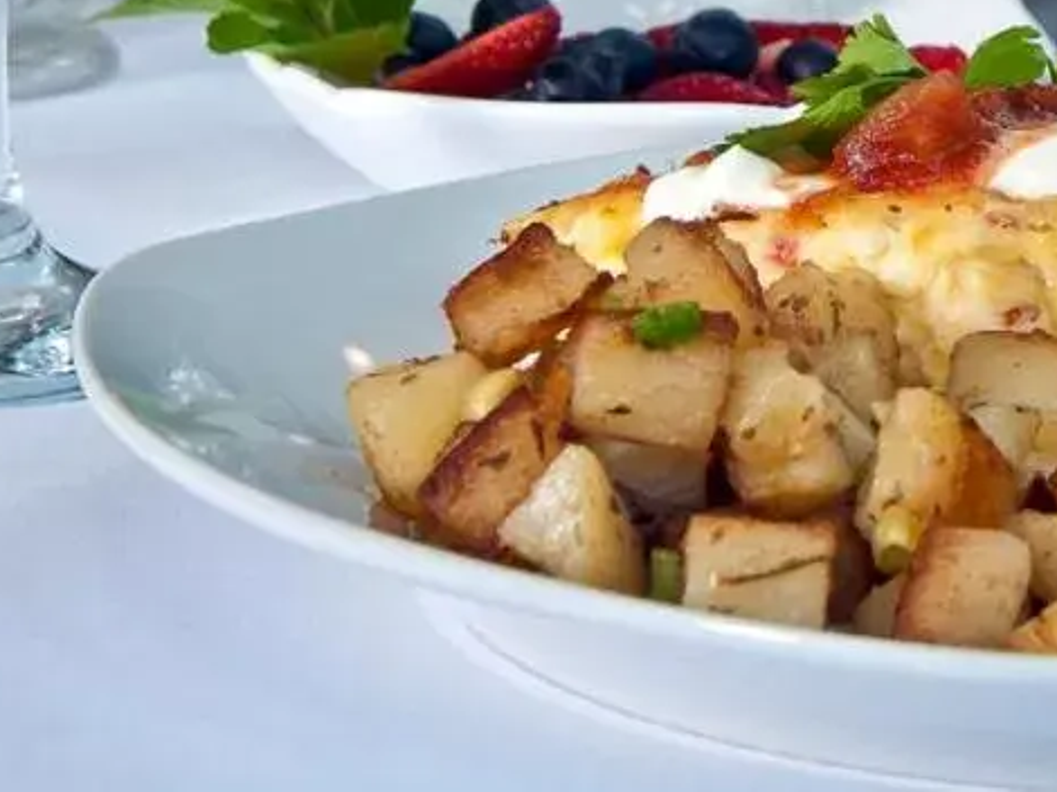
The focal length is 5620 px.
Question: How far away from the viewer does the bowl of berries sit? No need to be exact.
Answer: 1.04 m

